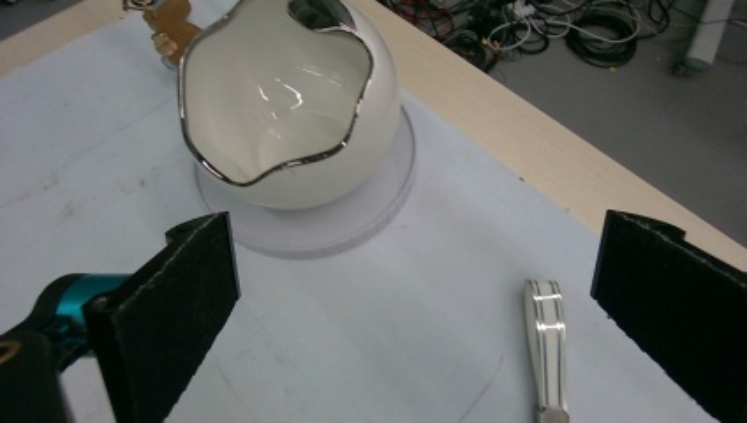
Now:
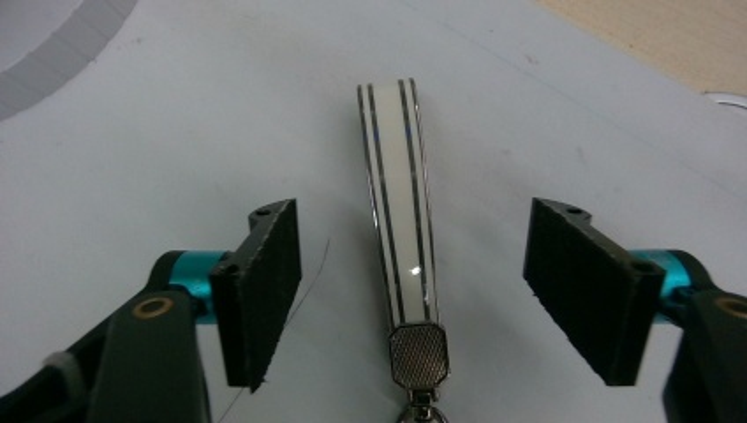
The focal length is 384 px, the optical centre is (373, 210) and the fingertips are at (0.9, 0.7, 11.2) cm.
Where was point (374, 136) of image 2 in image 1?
[541, 314]
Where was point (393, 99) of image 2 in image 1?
[549, 293]
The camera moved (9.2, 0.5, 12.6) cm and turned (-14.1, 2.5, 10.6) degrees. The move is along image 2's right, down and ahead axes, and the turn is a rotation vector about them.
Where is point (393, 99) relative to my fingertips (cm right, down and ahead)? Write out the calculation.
Same point in image 1: (549, 293)
Lens distortion: small
With the camera's turn undone = (549, 293) rotated by (14.1, -2.5, -10.6) degrees = (530, 166)
Parallax in x = 530 - 393 = 137 px
Pixels from centre = 530 - 373 = 157 px
Depth = (focal length * move right - pixels from centre * move ahead) / parallax = (384 * 9.2 - 157 * 12.6) / 137 = (3532.8 - 1978.2) / 137 = 1554.6 / 137 = 11.3 cm
Right of the camera = (x - centre x) * depth / focal length = (393 - 373) * 11.3 / 384 = 0.6 cm
Down from the camera = (y - centre y) * depth / focal length = (99 - 210) * 11.3 / 384 = -3.3 cm
Offset = (right, down, depth) - fingertips = (0.6, -3.3, 11.3) - (0.9, 0.7, 11.2) = (-0.3, -4.0, 0.1) cm
Between the fingers? no
